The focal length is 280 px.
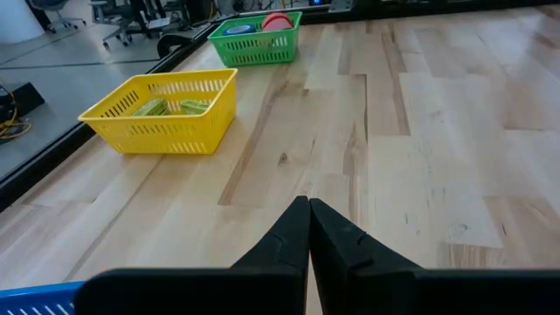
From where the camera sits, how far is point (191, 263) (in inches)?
7.76

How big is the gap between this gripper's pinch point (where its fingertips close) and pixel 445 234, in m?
0.124

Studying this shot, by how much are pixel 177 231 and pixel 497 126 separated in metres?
0.288

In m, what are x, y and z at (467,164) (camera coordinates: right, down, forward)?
(0.147, 0.004, 0.222)

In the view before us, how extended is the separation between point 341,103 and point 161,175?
20.5 cm

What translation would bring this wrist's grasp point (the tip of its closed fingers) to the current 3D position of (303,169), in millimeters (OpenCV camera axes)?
(8, -10, 140)

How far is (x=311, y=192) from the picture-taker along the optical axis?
0.749 feet

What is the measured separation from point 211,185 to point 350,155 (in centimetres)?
12.7

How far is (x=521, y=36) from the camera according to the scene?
1.231ft

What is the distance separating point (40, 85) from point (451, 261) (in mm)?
4405

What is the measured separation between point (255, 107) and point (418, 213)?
22.1 cm

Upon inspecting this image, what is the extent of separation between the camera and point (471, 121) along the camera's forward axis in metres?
0.261

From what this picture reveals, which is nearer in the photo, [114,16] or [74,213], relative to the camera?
[74,213]

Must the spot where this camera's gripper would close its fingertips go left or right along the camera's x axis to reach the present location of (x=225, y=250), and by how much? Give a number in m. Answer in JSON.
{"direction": "left", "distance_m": 0.051}

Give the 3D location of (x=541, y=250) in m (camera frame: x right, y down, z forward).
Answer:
(0.152, 0.054, 0.165)

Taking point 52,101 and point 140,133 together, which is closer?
point 140,133

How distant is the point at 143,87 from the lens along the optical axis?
37.7 cm

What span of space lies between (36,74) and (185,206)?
15.600 feet

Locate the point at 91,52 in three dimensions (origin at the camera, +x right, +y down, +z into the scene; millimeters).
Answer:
(-2712, -1513, 3978)

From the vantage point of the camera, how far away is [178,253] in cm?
20.6

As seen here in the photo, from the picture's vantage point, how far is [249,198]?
235 mm

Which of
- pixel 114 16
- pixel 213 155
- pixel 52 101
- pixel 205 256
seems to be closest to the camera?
pixel 205 256

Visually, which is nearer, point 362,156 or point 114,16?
point 362,156

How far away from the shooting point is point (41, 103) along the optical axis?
2.943 metres

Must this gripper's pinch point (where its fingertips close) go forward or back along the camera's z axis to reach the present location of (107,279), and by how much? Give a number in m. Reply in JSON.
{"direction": "back", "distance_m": 0.075}

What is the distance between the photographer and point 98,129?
30.0 centimetres

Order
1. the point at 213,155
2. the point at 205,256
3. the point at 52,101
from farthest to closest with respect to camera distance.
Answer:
the point at 52,101 > the point at 213,155 > the point at 205,256
